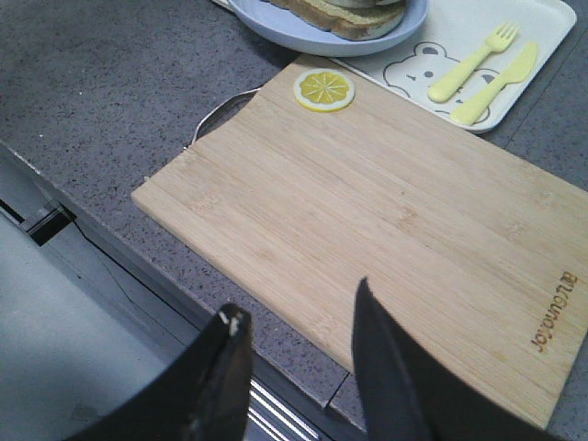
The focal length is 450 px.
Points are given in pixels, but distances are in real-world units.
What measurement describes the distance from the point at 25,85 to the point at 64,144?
0.10 meters

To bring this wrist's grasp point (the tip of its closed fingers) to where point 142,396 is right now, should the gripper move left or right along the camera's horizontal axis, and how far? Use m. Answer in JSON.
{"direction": "left", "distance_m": 0.027}

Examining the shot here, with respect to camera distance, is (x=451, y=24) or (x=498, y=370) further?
(x=451, y=24)

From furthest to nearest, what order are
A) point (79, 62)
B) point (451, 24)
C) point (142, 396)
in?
point (451, 24) → point (79, 62) → point (142, 396)

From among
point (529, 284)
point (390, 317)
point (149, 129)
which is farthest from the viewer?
point (149, 129)

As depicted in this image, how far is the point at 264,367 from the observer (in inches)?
13.04

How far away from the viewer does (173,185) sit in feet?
1.21

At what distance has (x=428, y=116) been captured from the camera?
16.56 inches

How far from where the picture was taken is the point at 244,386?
10.4 cm

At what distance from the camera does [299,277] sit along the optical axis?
12.93 inches

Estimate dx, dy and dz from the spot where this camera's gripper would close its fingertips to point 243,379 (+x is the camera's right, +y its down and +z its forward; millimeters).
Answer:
(-14, 6, -14)

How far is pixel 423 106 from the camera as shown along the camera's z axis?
44.6 cm

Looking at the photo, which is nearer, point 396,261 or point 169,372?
point 169,372

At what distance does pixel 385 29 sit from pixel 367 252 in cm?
25.8

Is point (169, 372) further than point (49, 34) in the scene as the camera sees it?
No

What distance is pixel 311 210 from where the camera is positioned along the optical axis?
0.36 meters

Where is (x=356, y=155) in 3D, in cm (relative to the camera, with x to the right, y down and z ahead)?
(5.6, -4.7, 39.3)

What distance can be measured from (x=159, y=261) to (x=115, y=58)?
0.821ft

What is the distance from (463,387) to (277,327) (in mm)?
258

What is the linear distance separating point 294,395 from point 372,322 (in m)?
0.25

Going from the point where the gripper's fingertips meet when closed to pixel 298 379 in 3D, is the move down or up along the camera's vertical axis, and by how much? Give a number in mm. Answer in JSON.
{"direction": "down", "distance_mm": 82}

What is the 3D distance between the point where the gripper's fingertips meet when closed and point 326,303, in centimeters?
20.6

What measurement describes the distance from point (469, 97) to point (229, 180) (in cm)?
25.5

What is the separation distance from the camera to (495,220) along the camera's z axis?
36.0cm

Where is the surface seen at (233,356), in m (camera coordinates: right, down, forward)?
(-0.012, 0.029, 0.091)

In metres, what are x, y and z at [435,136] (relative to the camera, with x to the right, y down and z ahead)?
(0.130, -0.066, 0.407)

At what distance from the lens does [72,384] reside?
0.95 meters
